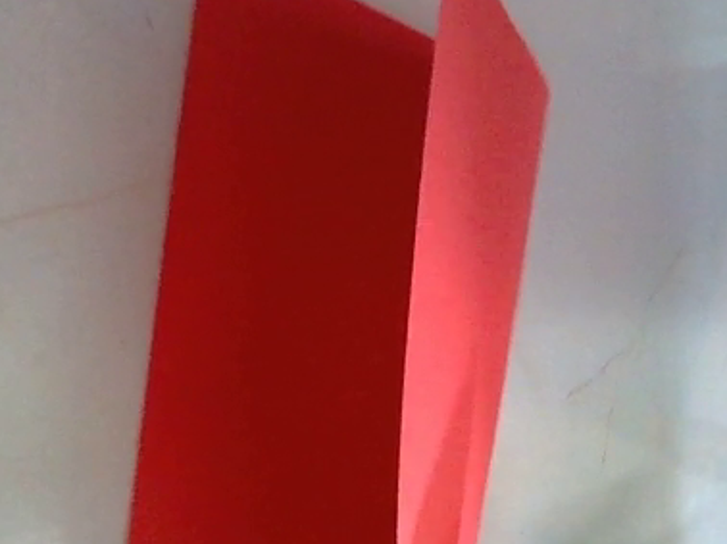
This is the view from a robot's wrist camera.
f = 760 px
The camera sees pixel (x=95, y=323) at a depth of 0.100 m.
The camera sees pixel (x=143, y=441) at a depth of 0.108 m.
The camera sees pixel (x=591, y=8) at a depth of 0.186 m.
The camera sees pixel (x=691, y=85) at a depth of 0.245 m.
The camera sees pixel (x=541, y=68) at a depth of 0.173 m.
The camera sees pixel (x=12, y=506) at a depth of 0.095 m.
